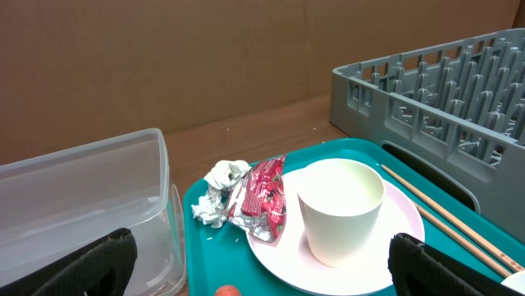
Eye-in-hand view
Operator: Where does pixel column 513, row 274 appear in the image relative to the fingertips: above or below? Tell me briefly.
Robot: In the image, pixel column 513, row 274 is below the fingertips.
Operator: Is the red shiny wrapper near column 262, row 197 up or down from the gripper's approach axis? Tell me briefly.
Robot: Move the gripper down.
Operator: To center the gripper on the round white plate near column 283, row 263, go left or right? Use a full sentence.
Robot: It's right for the round white plate near column 283, row 263.
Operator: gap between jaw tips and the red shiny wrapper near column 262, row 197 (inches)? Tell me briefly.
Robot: 8.3 in from the fingertips.
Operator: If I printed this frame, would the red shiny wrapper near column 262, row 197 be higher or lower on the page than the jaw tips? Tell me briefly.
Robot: In the frame, the red shiny wrapper near column 262, row 197 appears higher than the jaw tips.
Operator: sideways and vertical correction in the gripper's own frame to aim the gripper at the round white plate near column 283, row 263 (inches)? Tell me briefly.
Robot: It's 0.8 in right and 5.8 in down.
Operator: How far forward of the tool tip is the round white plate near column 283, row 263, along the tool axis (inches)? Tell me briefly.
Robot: Approx. 4.6 in.
